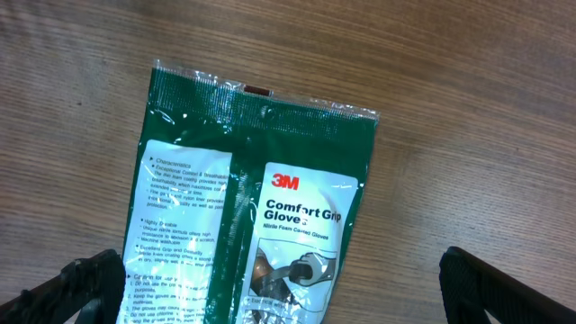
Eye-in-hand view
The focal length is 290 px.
Q1. Let me know whether the point at (270, 93) is farther from the camera than 300 millimeters.
A1. no

Q2. Can you tell if the point at (549, 235) is more than 170 millimeters away from the camera?
A2. yes

Q3. How far off is the point at (270, 93) from the point at (440, 187)?
A3. 137 millimeters

Q4. From the camera's point of view, which is nearer: the point at (336, 142) or the point at (514, 269)?
A4. the point at (336, 142)

